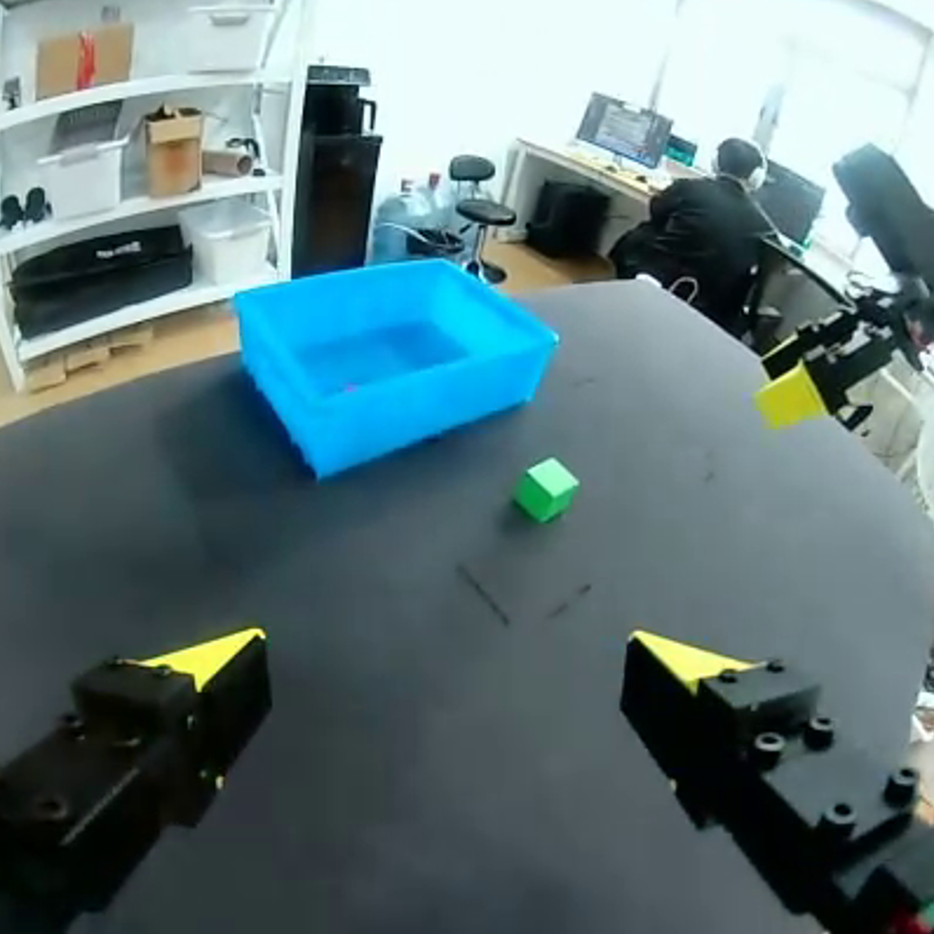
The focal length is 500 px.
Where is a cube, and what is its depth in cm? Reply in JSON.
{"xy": [545, 486], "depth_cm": 33.3}
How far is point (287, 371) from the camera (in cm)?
30.5
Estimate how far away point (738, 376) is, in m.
0.611
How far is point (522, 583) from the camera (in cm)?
30.7
